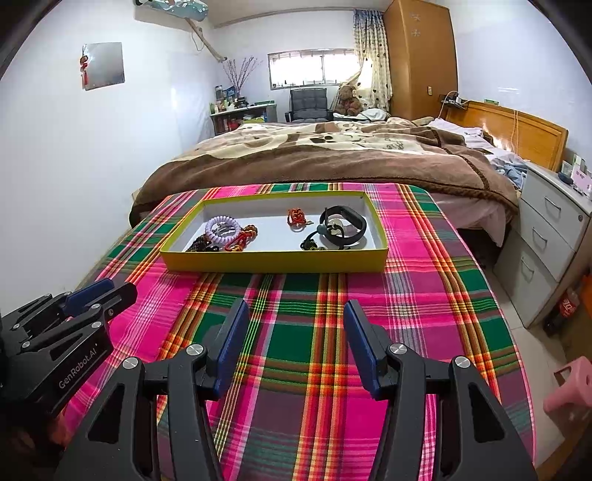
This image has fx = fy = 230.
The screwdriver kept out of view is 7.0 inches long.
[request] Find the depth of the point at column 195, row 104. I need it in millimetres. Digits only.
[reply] 1982
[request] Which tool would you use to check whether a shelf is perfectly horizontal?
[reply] A spirit level
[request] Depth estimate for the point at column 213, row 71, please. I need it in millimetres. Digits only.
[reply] 2144
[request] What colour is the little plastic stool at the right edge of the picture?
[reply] The little stool is pink.
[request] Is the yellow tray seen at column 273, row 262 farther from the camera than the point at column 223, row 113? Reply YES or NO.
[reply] NO.
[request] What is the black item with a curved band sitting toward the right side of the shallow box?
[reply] It looks like a black wristband or watch with a strap.
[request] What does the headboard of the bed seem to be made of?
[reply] Wood
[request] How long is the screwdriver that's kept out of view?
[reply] The screwdriver is 7.0 inches long.
